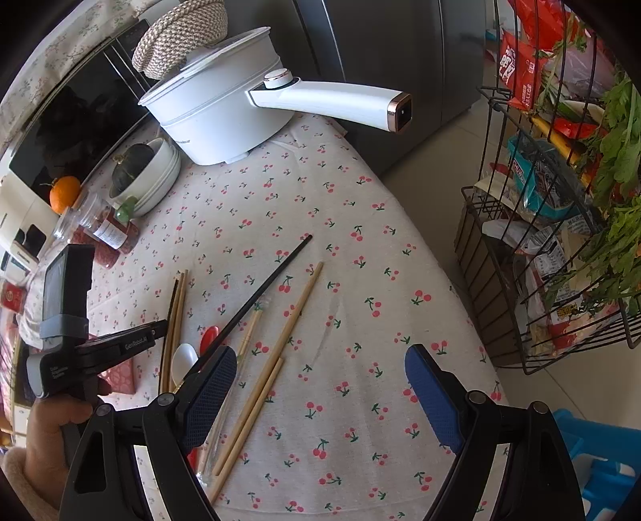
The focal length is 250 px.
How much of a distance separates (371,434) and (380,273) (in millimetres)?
138

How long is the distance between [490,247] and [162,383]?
46.3 centimetres

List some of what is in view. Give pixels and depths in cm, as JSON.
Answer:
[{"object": "white spoon", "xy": [185, 357], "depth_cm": 22.0}]

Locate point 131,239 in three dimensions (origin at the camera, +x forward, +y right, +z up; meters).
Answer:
(0.335, -0.336, 0.074)

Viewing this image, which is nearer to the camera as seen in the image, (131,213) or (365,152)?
(131,213)

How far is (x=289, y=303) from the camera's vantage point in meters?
0.231

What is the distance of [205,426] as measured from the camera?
0.075 metres

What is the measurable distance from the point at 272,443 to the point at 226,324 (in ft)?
0.416

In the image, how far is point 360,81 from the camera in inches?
13.82

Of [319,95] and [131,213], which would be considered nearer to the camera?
[319,95]

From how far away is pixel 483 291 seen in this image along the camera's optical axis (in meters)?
0.361

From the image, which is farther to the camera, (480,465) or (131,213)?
(131,213)

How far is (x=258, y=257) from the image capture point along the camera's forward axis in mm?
263

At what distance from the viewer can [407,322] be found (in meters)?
0.192

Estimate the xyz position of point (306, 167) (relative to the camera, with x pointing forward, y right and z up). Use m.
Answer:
(0.301, -0.021, 0.150)

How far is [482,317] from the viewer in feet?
1.256

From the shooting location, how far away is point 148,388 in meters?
0.231

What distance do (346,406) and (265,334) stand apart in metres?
0.099
